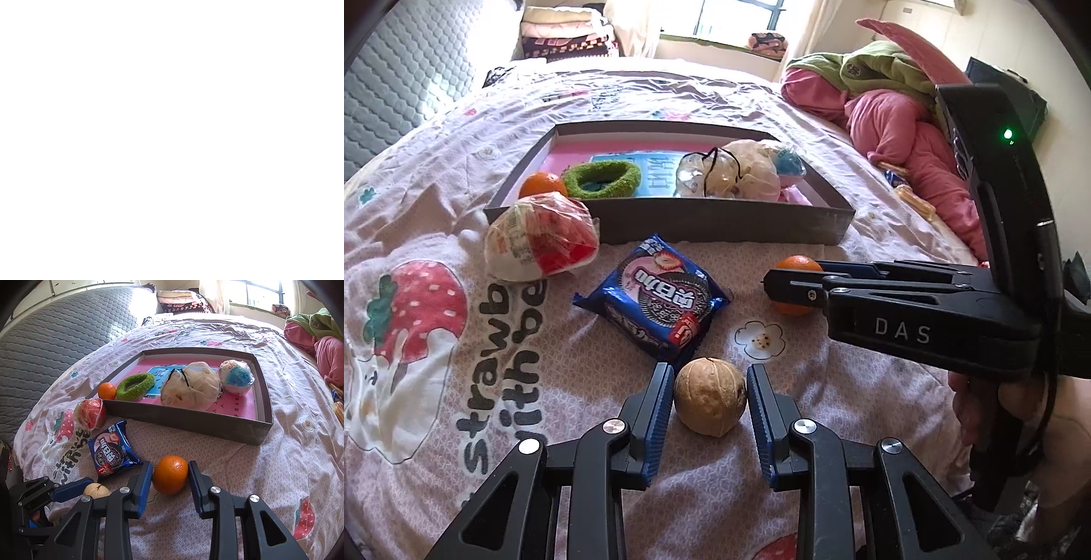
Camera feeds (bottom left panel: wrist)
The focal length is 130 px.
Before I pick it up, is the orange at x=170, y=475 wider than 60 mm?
No.
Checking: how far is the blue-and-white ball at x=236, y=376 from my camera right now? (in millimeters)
148 mm.
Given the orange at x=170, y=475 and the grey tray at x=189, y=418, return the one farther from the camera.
The grey tray.
